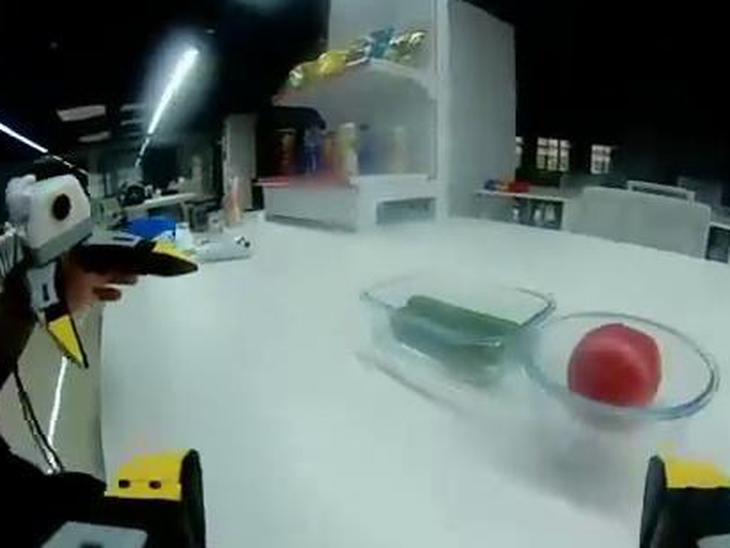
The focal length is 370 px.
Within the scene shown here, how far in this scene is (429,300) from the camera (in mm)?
449

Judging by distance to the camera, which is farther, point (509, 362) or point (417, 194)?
point (417, 194)

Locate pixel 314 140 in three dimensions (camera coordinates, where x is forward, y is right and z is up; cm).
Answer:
(130.1, -19.5, 48.4)

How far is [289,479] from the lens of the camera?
0.233 meters

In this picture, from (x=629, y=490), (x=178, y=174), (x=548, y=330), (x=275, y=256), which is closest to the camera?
(x=629, y=490)

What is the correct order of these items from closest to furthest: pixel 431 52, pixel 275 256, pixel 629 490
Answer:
1. pixel 629 490
2. pixel 275 256
3. pixel 431 52

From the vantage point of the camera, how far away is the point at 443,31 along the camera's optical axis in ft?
3.804

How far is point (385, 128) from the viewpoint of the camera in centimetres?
137.3

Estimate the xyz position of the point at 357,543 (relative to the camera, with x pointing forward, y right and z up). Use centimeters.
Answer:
(17.8, -1.1, -15.8)

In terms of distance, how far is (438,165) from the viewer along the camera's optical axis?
50.38 inches

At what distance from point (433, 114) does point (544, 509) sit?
1.285 metres

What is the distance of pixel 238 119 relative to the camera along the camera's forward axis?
6.017 meters

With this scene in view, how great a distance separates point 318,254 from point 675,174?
349.4 cm

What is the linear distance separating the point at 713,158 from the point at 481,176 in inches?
91.94

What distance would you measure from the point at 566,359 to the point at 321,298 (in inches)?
15.34

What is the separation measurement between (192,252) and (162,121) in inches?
241.96

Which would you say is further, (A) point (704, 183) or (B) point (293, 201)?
(A) point (704, 183)

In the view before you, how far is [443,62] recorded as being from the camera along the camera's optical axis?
1.198m

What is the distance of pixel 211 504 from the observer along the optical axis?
20.5 cm

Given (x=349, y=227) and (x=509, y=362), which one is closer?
(x=509, y=362)

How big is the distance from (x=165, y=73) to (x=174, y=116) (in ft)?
4.132

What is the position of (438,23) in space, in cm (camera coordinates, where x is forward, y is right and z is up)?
(113.3, 23.6, 92.7)

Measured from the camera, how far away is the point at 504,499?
19.7 centimetres
